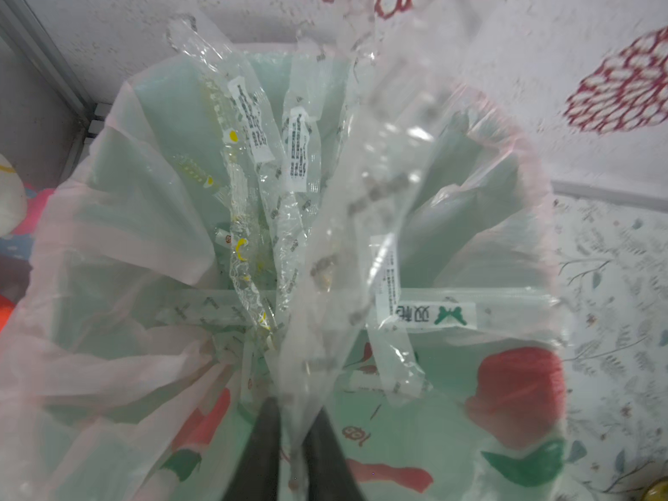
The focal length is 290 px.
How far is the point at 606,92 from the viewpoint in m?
0.382

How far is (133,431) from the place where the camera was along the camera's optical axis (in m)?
0.103

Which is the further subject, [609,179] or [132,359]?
[609,179]

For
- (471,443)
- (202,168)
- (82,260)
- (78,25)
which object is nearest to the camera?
(82,260)

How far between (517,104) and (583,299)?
10.87 inches

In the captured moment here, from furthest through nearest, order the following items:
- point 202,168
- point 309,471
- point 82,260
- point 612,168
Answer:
point 612,168, point 202,168, point 82,260, point 309,471

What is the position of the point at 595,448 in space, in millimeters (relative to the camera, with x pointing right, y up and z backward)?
(321, -230, -403)

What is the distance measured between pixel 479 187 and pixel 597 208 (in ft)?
1.586

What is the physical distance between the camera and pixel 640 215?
0.523 meters

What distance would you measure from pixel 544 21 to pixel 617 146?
0.265 meters

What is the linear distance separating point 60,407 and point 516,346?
18.5 cm

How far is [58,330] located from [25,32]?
0.423 meters

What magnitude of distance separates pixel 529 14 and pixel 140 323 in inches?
16.32

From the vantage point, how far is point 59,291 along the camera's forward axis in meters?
0.098

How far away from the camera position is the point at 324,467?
2.46 inches

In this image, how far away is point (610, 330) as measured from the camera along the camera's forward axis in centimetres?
45.4

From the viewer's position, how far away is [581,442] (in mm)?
401

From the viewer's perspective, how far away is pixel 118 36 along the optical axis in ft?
1.041

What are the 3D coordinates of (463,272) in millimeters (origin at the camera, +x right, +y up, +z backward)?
(67, -11, -161)

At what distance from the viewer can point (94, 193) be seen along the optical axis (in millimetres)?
112

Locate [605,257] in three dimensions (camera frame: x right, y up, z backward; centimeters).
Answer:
(40.3, -1.0, -48.7)

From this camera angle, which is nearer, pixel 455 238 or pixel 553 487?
pixel 553 487
